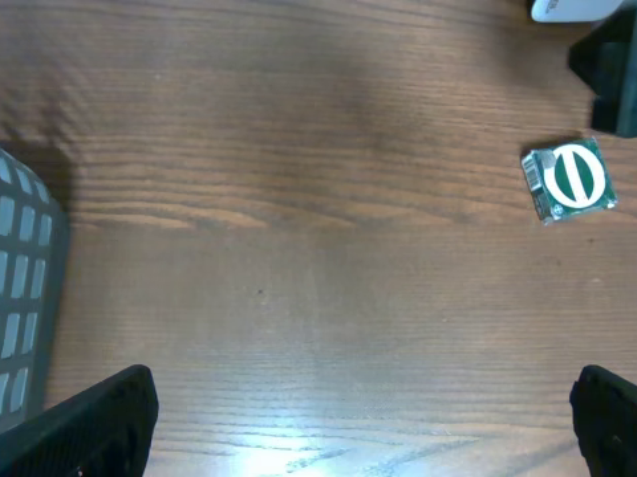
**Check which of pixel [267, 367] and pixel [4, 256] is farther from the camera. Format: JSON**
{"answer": "pixel [267, 367]"}

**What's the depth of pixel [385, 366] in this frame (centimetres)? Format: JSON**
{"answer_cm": 35.4}

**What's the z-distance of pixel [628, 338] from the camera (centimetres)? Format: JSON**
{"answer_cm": 35.4}

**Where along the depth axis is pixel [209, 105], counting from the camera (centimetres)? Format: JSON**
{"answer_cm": 39.5}

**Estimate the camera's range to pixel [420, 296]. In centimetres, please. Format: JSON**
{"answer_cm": 36.3}

